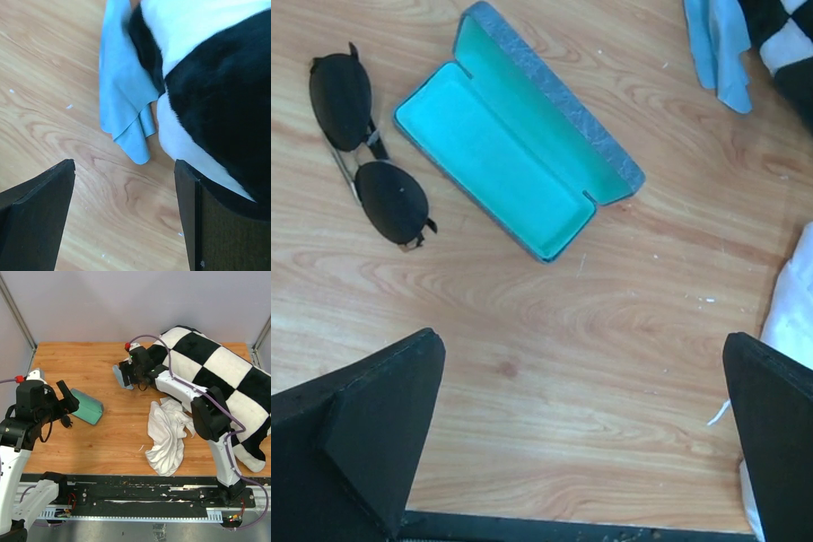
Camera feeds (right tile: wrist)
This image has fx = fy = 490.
In which direction and by how much should the end effector translate sideways to align with the black sunglasses at (x=393, y=204)?
The left/right gap between the gripper fingers and the black sunglasses at (x=393, y=204) measures 5.2 inches to the left.
how much further forward from the jaw tips to the black sunglasses at (x=393, y=204)
To be level with the black sunglasses at (x=393, y=204), the gripper must still advance 6.6 inches.
So how far away from us is the open grey-blue case at (x=510, y=141) in this picture?
From the viewpoint of this photo, the open grey-blue case at (x=510, y=141) is 15.3 inches away.
